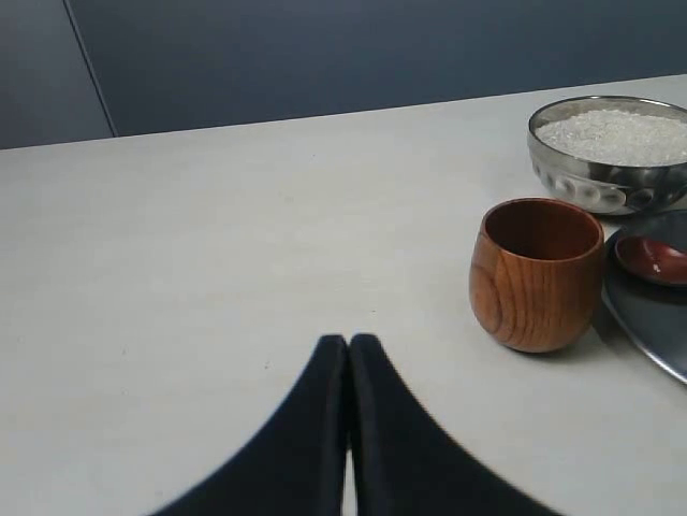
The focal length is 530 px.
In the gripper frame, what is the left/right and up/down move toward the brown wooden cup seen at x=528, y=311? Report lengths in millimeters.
Right: 103 mm, down: 72 mm.
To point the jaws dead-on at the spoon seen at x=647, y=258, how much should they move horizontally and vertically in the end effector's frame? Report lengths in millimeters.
Right: 216 mm, down: 78 mm.
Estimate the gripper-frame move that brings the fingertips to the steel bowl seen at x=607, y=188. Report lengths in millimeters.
Right: 195 mm, down: 35 mm, forward: 281 mm.
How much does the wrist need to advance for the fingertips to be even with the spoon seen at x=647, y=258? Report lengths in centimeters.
24.9 cm.
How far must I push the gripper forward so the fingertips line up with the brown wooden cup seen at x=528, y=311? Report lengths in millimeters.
162 mm.
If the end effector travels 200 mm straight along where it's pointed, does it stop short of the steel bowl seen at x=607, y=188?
Yes.
